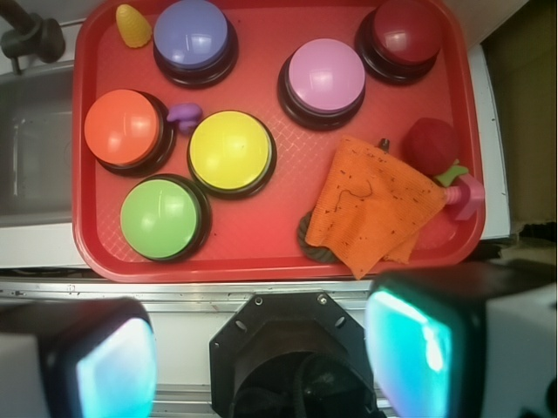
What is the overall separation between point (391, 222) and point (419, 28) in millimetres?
196

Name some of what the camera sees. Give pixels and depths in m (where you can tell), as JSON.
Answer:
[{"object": "orange microfibre cloth", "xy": [375, 206], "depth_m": 0.273}, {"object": "orange button", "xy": [123, 128], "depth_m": 0.269}, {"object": "red tray", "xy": [261, 235], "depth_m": 0.305}, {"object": "dark green rope", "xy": [320, 253]}]

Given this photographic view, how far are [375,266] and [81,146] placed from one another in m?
0.328

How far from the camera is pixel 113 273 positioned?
0.289 metres

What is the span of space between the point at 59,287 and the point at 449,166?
43.0 cm

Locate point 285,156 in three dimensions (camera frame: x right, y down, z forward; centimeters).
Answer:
(2.2, -6.1, 30.7)

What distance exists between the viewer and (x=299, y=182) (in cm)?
30.7

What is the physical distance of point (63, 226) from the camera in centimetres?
31.1

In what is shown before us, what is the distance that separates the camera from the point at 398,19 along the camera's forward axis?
270 mm

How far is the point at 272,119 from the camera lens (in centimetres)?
30.8

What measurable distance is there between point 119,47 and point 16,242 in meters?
0.254

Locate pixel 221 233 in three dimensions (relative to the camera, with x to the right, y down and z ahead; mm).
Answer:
(-46, 22, 304)

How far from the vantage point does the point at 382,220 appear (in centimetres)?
27.2

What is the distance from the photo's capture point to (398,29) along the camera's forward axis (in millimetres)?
271

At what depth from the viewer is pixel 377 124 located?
30.4 centimetres
